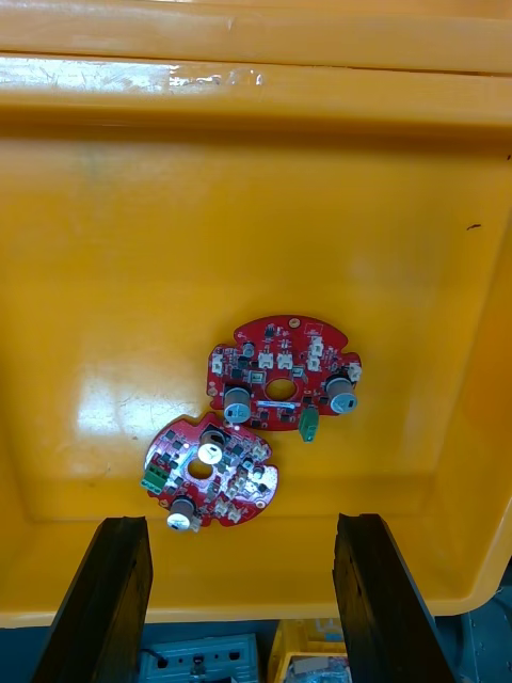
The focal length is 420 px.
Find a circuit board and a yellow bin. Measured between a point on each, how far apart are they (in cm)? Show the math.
Circuit board: at (240, 485), depth ≈ 28.5 cm
Yellow bin: at (143, 190), depth ≈ 21.1 cm
Difference in the image plane ≈ 18.2 cm
Depth difference = 28.5 - 21.1 = 7.4 cm
Straight-line distance = sqrt(difference in the image plane^2 + depth difference^2) = sqrt(18.2^2 + 7.4^2) = 19.6 cm
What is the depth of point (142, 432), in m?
0.276
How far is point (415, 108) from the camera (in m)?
0.148
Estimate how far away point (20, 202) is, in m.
0.210
